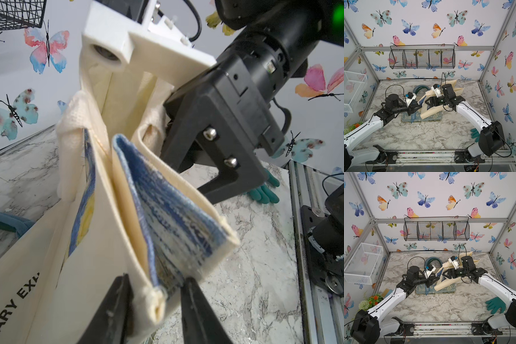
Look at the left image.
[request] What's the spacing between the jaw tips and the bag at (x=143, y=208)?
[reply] roughly 36 mm
